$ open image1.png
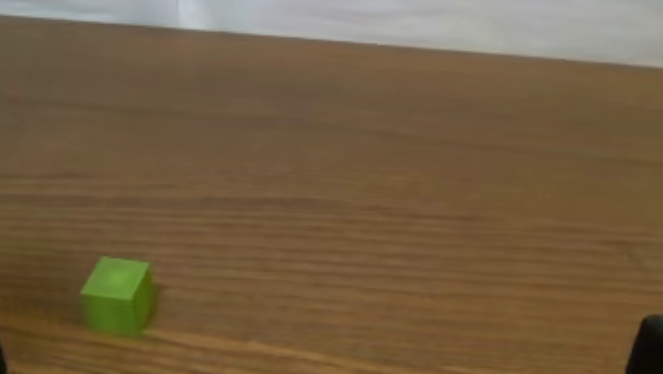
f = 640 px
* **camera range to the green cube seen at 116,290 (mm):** 306
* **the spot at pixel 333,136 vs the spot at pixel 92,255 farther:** spot at pixel 333,136
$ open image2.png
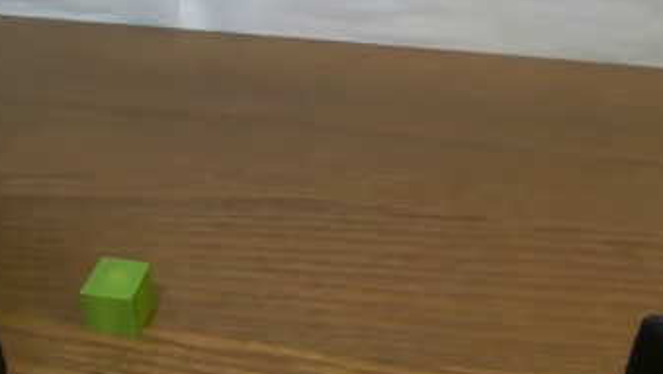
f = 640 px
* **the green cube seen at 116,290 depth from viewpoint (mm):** 306
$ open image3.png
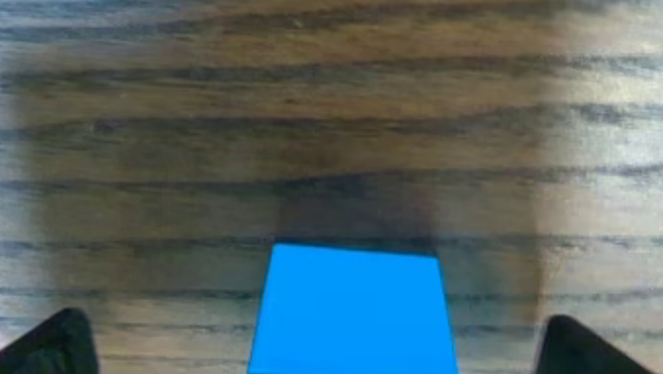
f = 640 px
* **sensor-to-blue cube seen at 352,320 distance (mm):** 84
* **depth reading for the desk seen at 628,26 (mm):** 80
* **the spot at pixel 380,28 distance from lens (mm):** 81
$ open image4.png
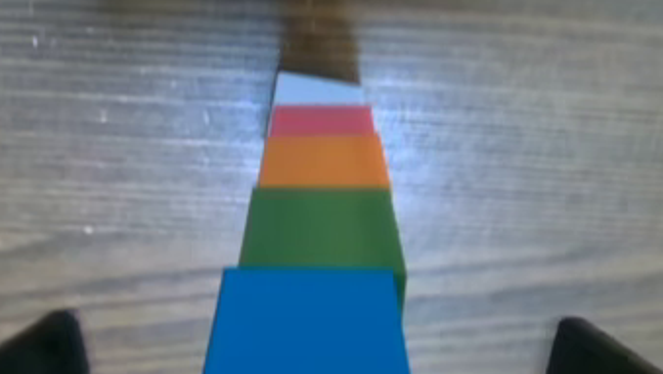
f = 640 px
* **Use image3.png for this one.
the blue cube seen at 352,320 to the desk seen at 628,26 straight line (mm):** 51
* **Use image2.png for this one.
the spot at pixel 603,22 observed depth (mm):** 594
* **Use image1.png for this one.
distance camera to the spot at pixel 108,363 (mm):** 305
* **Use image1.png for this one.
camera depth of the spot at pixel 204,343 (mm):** 316
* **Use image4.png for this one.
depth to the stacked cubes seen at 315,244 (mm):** 104
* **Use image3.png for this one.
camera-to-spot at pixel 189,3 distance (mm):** 80
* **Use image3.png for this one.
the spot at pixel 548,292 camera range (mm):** 100
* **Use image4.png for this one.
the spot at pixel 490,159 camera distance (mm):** 204
